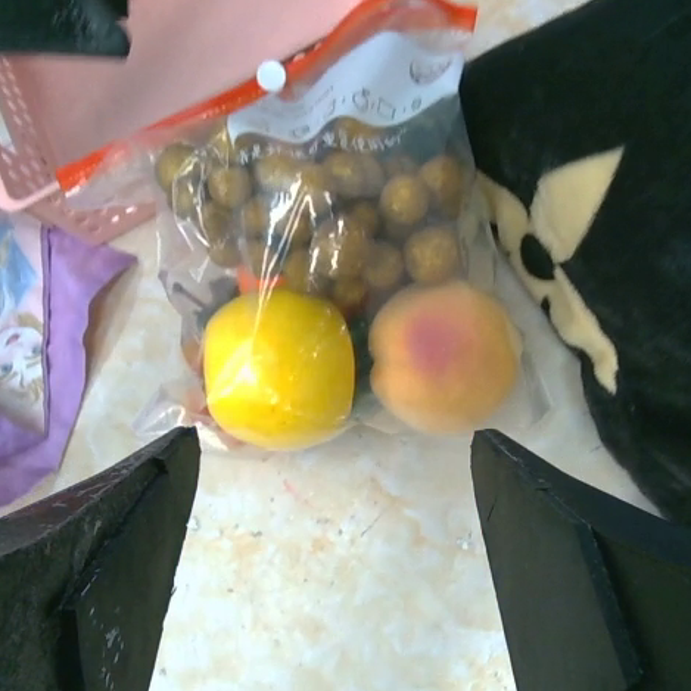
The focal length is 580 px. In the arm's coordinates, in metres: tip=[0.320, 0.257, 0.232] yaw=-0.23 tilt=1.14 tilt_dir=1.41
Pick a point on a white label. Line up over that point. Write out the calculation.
White label: at (385, 81)
Spot straight below the gripper: (397, 479)
Offset right in the picture ≈ 0.008 m (measured in the arm's xy plane; from this camera angle, the point appears left of the landing spot)
Offset up in the picture ≈ 0.175 m
Picture right, in the arm's axes = (cos(yaw), sin(yaw)) = (cos(-0.23), sin(-0.23)) = (0.974, -0.228)
Picture up, in the arm's axes = (-sin(yaw), cos(yaw)) = (0.228, 0.974)
Move = offset right * picture right + offset up * picture up = 0.008 * (0.974, -0.228) + 0.175 * (0.228, 0.974) = (0.048, 0.169) m
Goal = tip + move = (0.320, 0.257) + (0.048, 0.169) = (0.368, 0.426) m
Length of the move = sqrt(0.048^2 + 0.169^2) = 0.176 m
Lined up before the move (within 0.02 m)? 0.176 >= 0.02, so no
